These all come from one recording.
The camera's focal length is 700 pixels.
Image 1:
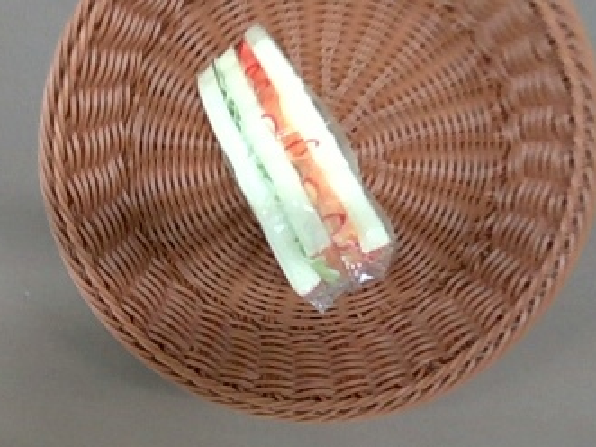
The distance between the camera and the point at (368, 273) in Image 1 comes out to 0.305 metres.
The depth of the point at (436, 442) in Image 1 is 0.460 metres.
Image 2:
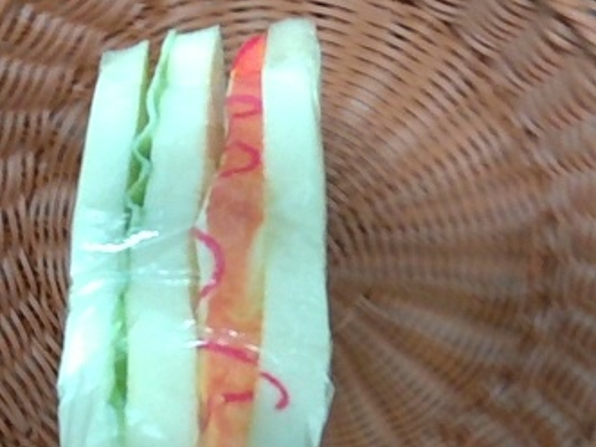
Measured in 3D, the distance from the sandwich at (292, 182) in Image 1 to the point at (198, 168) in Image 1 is 0.104 metres.
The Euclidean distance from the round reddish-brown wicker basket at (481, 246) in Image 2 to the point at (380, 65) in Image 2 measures 0.083 metres.
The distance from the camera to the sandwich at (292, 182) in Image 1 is 0.319 metres.
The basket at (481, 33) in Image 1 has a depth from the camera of 0.390 metres.
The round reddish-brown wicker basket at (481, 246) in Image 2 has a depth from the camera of 0.288 metres.
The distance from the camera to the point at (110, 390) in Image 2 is 0.113 metres.
